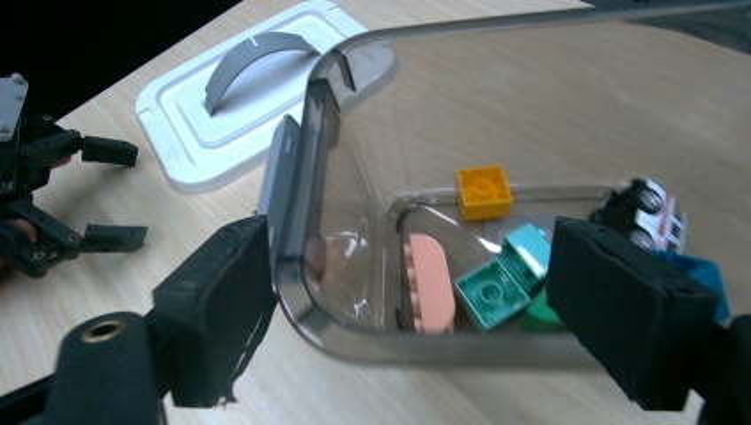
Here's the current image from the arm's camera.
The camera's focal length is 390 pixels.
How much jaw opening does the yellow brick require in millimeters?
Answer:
37 millimeters
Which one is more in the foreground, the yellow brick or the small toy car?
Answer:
the small toy car
